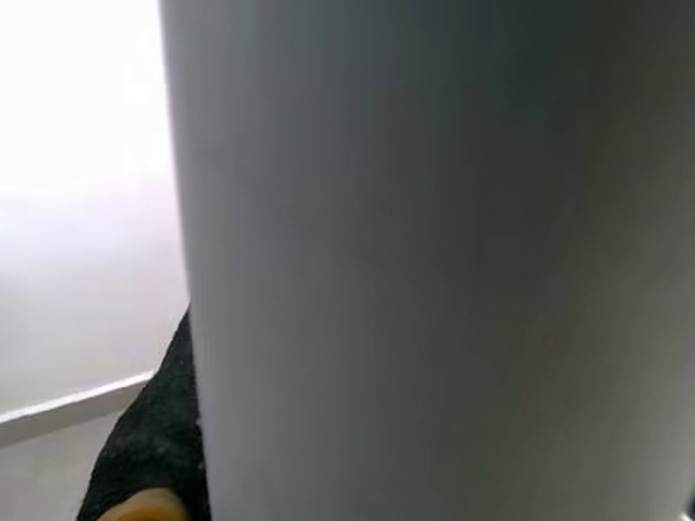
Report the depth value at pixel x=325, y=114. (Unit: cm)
4.5 centimetres

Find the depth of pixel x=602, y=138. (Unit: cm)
4.3 centimetres

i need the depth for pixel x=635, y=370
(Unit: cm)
5.4 centimetres

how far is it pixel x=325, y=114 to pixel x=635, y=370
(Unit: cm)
3.5 centimetres

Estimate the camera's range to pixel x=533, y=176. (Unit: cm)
4.4 centimetres

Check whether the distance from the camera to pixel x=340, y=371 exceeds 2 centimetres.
yes

